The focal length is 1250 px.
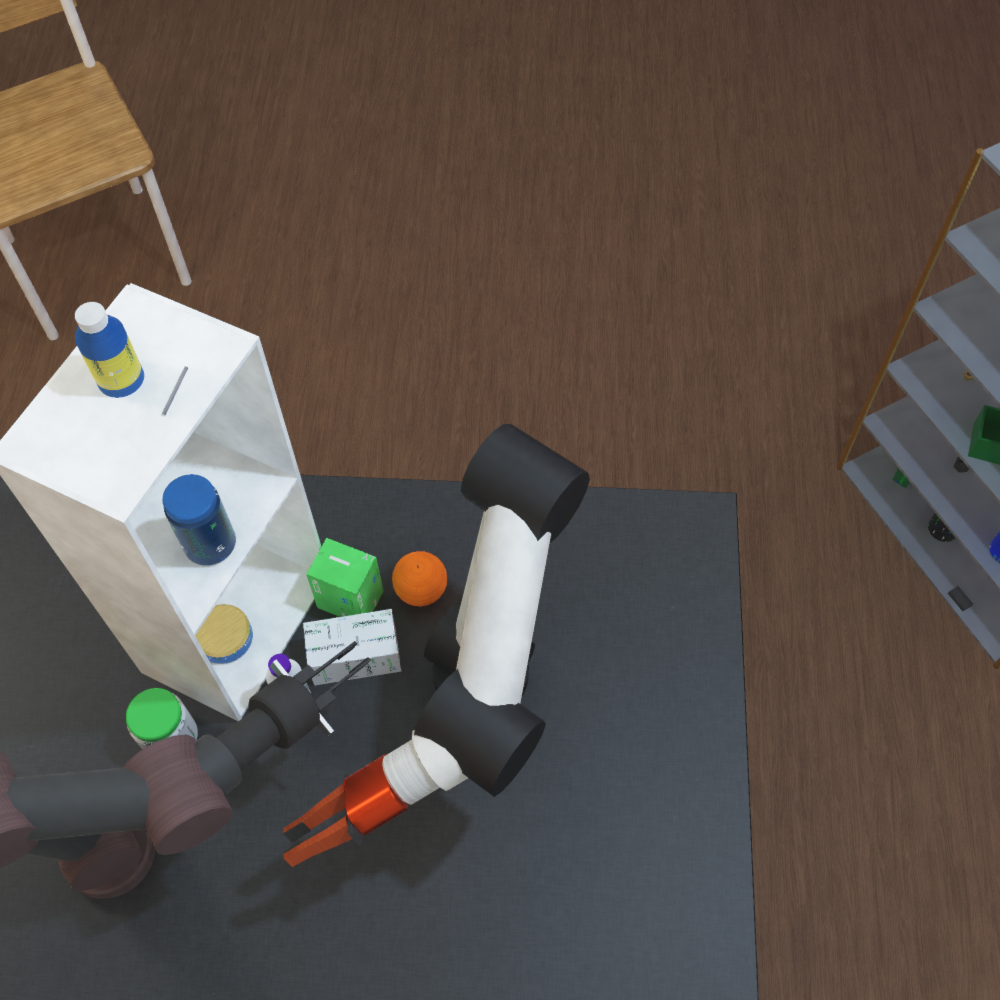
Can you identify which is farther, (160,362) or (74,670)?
(74,670)

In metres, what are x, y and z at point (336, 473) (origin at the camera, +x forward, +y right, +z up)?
(3.120, -0.409, 0.066)

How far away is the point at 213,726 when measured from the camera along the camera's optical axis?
1815 millimetres

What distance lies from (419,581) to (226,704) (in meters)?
0.326

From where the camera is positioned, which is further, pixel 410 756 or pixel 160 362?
pixel 410 756

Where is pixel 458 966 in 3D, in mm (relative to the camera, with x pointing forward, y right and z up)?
(1650, -55, -617)

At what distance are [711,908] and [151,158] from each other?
2.234 metres

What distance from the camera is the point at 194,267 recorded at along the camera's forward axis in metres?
3.447

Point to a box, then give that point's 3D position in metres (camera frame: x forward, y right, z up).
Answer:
[347,630], at (1.808, -0.221, -0.189)

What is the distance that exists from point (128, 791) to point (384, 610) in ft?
1.620

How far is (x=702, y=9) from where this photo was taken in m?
3.933

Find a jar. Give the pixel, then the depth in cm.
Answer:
(199,519), 149.4 cm

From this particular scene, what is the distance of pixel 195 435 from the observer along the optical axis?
5.548 ft

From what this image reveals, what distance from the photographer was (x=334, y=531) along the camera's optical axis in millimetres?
1969

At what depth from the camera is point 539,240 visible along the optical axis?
3.481 m

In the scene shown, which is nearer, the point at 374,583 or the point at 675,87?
the point at 374,583

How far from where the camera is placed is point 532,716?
1.467 m

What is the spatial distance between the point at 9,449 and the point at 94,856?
22.51 inches

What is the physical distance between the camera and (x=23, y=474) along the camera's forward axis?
4.295ft
